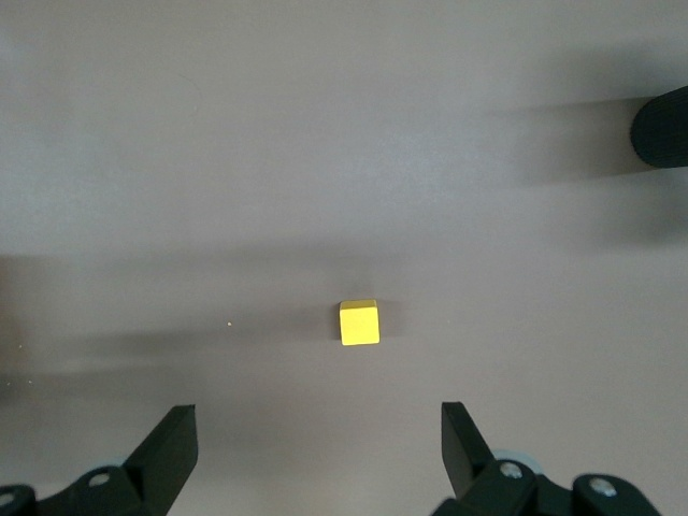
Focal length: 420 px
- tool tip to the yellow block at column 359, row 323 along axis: 0.38 m
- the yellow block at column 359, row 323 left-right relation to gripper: right
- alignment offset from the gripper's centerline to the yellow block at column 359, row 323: right 0.03 m / down 0.07 m
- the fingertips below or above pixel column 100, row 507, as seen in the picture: above
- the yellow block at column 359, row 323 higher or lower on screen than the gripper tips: higher
